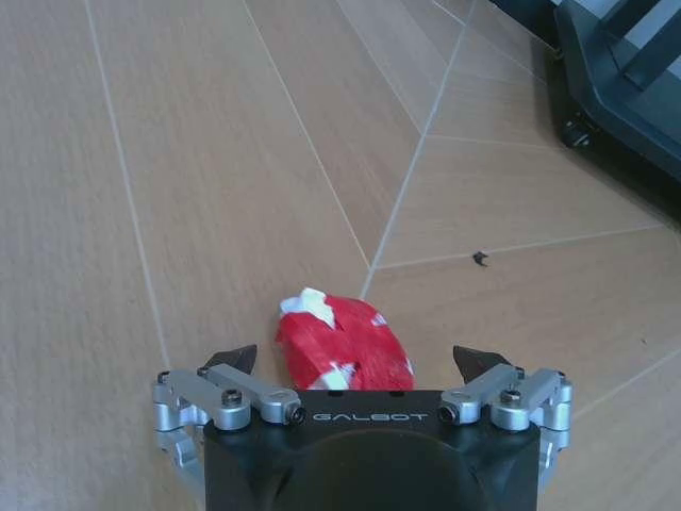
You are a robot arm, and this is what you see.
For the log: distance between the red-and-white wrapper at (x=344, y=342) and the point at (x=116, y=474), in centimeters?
10.8 centimeters
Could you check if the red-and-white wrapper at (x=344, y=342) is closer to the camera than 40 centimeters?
Yes.
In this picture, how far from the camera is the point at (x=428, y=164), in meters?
Roughly 0.386 meters.
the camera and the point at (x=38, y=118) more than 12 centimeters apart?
Yes.
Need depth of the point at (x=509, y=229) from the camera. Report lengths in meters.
Approximately 0.388 meters.
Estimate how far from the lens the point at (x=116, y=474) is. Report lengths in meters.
I'd say 0.162 meters.
